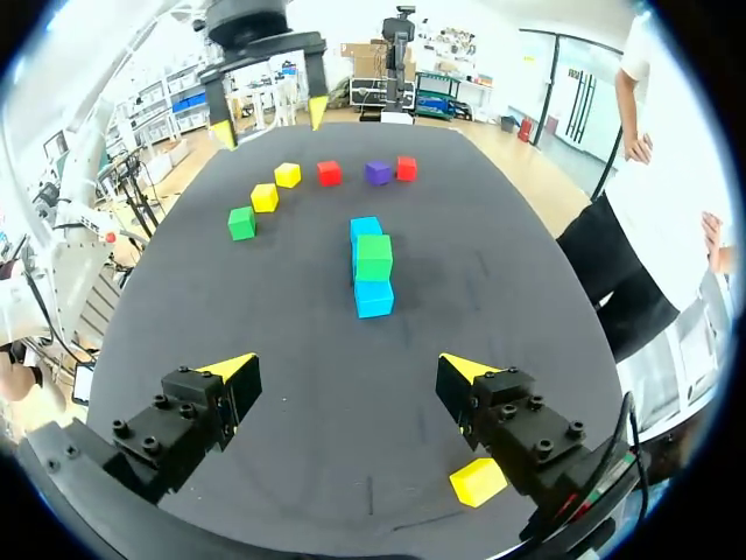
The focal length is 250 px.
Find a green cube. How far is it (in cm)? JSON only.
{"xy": [374, 261], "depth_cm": 20.2}
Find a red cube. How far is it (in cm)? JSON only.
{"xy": [330, 172], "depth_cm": 36.1}
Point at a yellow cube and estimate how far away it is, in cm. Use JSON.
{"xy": [288, 172], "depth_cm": 35.5}
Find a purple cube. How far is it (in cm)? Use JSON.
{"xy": [379, 174], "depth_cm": 36.3}
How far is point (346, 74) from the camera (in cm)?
292.7
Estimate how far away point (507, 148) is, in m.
2.573
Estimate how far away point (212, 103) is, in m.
0.177
